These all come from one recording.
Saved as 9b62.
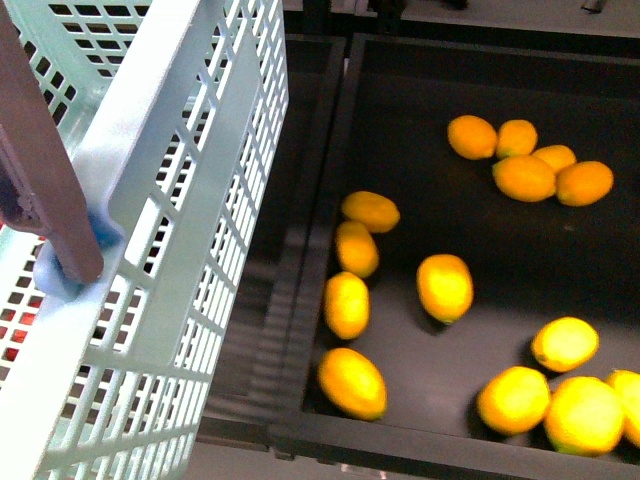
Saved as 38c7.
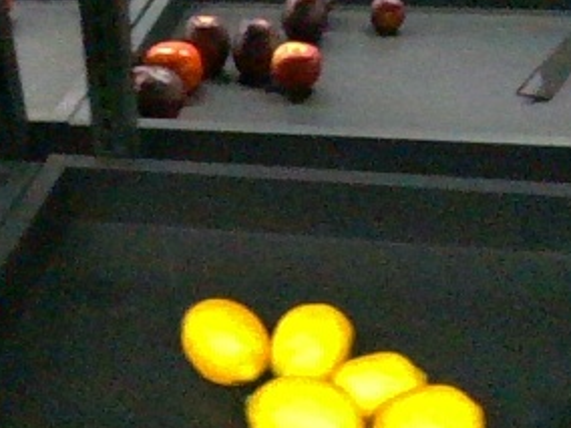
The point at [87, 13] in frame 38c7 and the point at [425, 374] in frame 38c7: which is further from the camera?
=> the point at [87, 13] in frame 38c7
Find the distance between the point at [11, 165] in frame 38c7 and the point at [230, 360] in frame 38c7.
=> roughly 15.0 in
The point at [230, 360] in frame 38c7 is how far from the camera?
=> roughly 26.1 in
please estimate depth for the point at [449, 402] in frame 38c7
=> roughly 23.6 in
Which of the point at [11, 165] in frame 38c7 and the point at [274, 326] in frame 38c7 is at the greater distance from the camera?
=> the point at [11, 165] in frame 38c7
